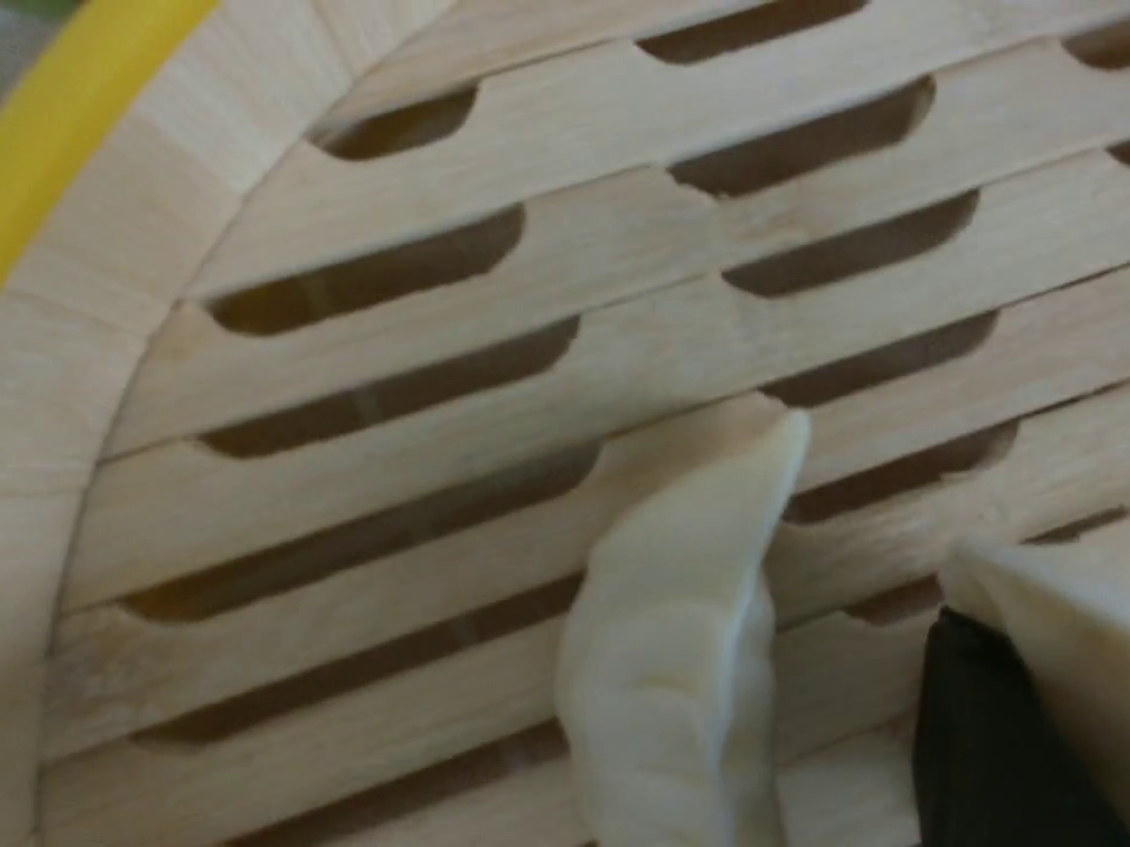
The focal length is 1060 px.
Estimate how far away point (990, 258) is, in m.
0.129
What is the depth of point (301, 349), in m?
0.120
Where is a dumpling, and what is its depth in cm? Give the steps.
Position in the image: (665, 654)
Endpoints: (568, 621), (772, 634)
Size in pixels = √((772 - 568)² + (634 - 621)²) = 204 px
Real size ≈ 2.2 cm
Depth = focal length × real size / size in pixels = 1060 × 2.2 / 204 = 11.4 cm
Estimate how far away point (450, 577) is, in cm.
12.0
